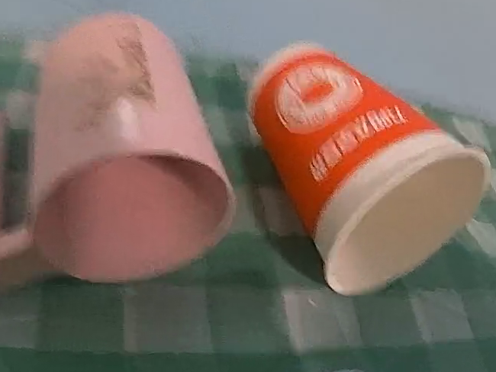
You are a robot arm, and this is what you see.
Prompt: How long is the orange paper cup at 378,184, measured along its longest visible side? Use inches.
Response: 4.5in

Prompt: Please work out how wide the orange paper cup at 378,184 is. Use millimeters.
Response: 69mm

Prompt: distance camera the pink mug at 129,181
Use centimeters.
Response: 17.2cm

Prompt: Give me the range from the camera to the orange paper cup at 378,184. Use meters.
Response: 0.163m

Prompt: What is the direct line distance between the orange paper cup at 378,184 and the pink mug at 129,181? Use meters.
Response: 0.094m

